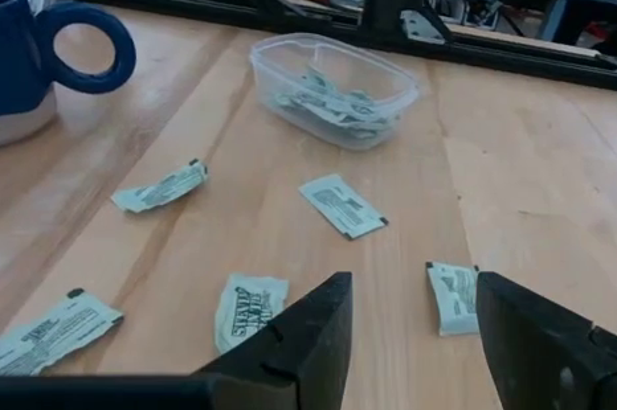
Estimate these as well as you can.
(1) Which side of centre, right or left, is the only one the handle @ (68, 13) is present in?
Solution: left
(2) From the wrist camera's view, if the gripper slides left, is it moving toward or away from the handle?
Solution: toward
